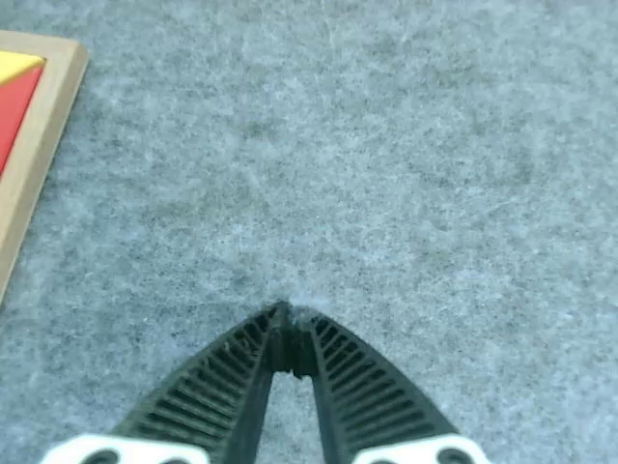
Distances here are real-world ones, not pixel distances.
[INFO] pixel (x=520, y=44) distance from pixel (x=123, y=61): 159 millimeters.
[INFO] deeper of pixel (x=268, y=449) and pixel (x=408, y=157): Pixel (x=408, y=157).
[INFO] pixel (x=0, y=310) range from camera: 149 millimeters.
[INFO] pixel (x=0, y=310) to pixel (x=268, y=449) dist: 103 millimeters.
[INFO] depth reading for pixel (x=123, y=61): 176 millimeters.
[INFO] pixel (x=371, y=254) to pixel (x=355, y=159) dist: 36 millimeters.
